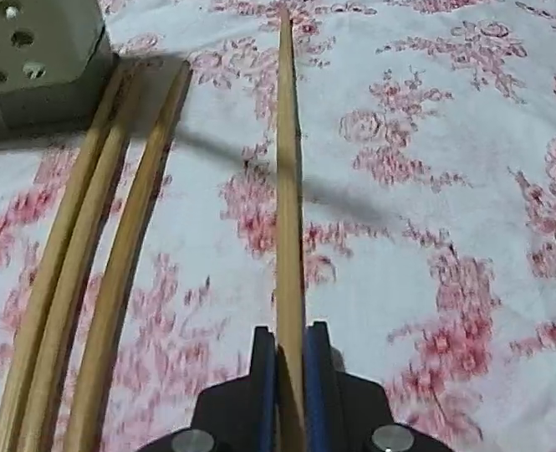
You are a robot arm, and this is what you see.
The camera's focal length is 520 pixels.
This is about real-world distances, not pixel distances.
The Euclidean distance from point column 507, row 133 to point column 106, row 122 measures 6.3 inches.
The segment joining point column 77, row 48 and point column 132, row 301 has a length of 4.0 inches.
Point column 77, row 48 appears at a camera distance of 7.1 inches.
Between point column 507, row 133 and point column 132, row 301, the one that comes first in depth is point column 132, row 301.
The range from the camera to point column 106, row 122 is 7.7 inches.
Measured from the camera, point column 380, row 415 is 3.4 inches away.
